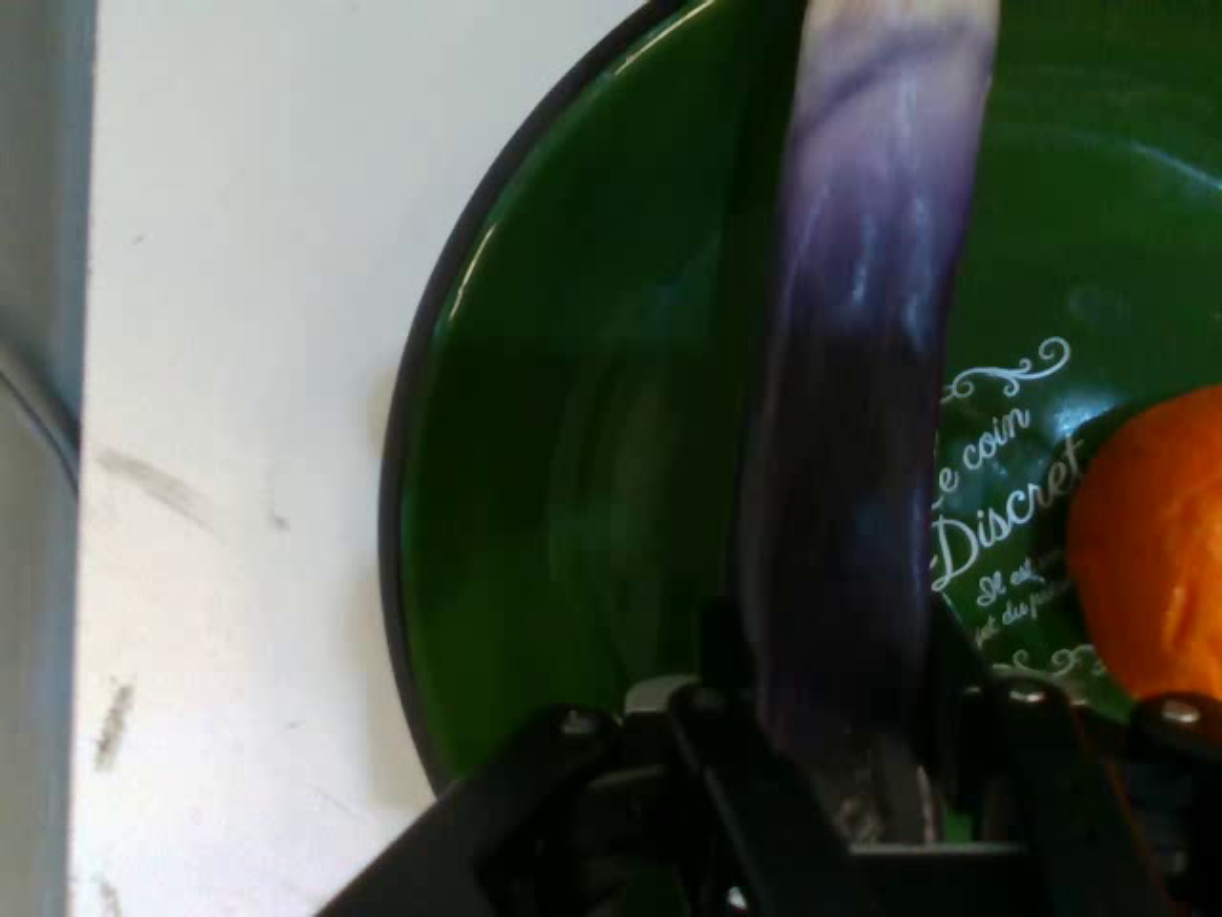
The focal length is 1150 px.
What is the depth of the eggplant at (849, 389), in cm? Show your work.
True size ≈ 2.5 cm
Edge pixels: (768, 380), (939, 399)
Apparent size = sqrt((939 - 768)^2 + (399 - 380)^2) = 172 px
Distance from the camera = focal length * true size / apparent size = 1150 * 2.5 / 172 = 16.7 cm
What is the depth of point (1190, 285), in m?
0.215
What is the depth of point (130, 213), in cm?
24.5
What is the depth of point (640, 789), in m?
0.132
